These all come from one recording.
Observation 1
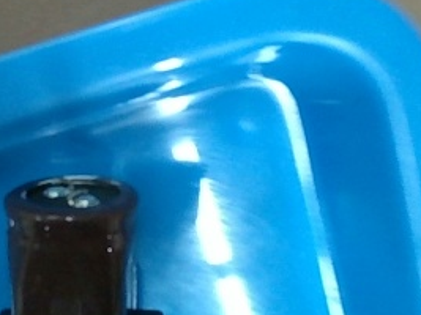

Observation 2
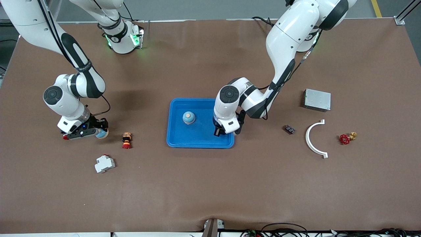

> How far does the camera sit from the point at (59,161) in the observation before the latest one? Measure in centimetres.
about 14.8 cm
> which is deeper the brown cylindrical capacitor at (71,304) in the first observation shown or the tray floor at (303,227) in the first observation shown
the tray floor
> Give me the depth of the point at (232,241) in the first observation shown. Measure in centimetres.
about 16.5 cm
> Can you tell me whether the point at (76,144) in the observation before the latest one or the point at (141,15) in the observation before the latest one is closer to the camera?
the point at (141,15) in the observation before the latest one
